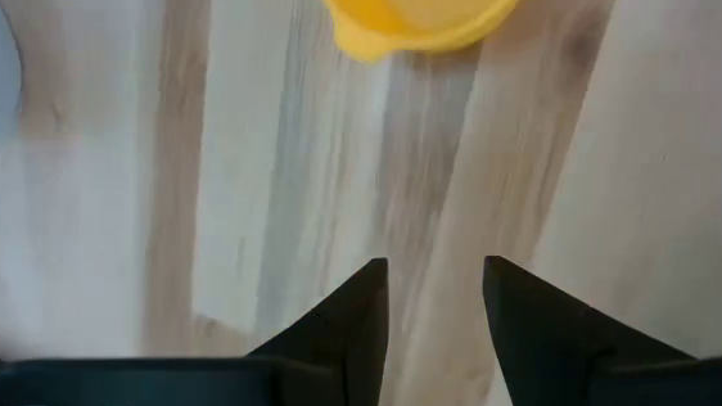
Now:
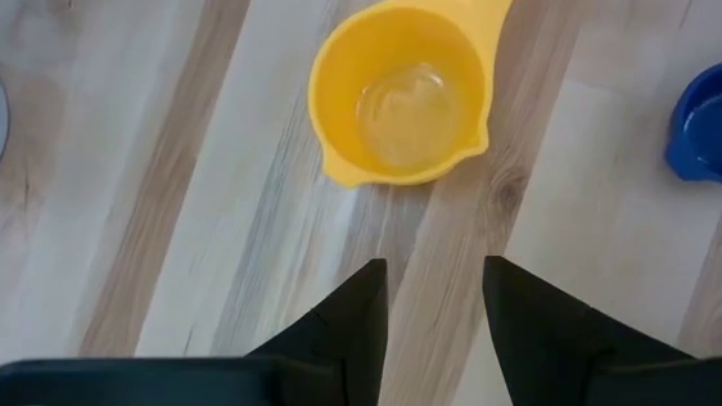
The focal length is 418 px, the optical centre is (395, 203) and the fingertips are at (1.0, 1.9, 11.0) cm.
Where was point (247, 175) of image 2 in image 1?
[263, 69]
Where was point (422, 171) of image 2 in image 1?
[465, 24]
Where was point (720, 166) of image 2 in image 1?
out of view
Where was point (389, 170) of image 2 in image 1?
[422, 30]
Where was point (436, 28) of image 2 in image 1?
out of view
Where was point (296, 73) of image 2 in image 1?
out of view
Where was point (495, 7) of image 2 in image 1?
out of view
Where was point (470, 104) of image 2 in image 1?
out of view
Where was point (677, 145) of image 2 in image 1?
out of view
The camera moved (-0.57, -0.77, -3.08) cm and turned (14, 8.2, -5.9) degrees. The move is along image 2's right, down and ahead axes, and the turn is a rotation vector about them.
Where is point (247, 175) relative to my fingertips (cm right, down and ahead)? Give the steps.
Match in image 1: (263, 69)
Lens distortion: small
Corrected for the turn = (263, 69) rotated by (-14, -8.2, 5.9) degrees = (212, 155)
Shift in x = 212 - 247 = -35 px
Pixels from centre = 212 - 395 = -183 px
Depth = (focal length × move right - pixels from centre × move ahead) / shift = (418 × (-0.57) - (-183) × (-3.08)) / (-35) = (-238.26 - 563.64) / (-35) = -801.9 / (-35) = 22.9 cm
Right of the camera = (x - centre x) × depth / focal length = (247 - 395) × 22.9 / 418 = -8.1 cm
Down from the camera = (y - centre y) × depth / focal length = (175 - 203) × 22.9 / 418 = -1.5 cm
Offset = (right, down, depth) - fingertips = (-8.1, -1.5, 22.9) - (1.0, 1.9, 11.0) = (-9.1, -3.4, 11.9) cm
Between the fingers? no
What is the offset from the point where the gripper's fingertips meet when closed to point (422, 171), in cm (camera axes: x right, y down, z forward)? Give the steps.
Match in image 1: (465, 24)
Lens distortion: small
Corrected for the turn = (465, 24) rotated by (-14, -8.2, 5.9) degrees = (413, 142)
Shift in y = 142 - 171 = -29 px
Pixels from centre = 142 - 203 = -61 px
Depth = (focal length × move down - pixels from centre × move ahead) / shift = (418 × (-0.77) - (-61) × (-3.08)) / (-29) = (-321.86 - 187.88) / (-29) = -509.74 / (-29) = 17.6 cm
Right of the camera = (x - centre x) × depth / focal length = (422 - 395) × 17.6 / 418 = 1.1 cm
Down from the camera = (y - centre y) × depth / focal length = (171 - 203) × 17.6 / 418 = -1.3 cm
Offset = (right, down, depth) - fingertips = (1.1, -1.3, 17.6) - (1.0, 1.9, 11.0) = (0.1, -3.2, 6.6) cm
Between the fingers? no
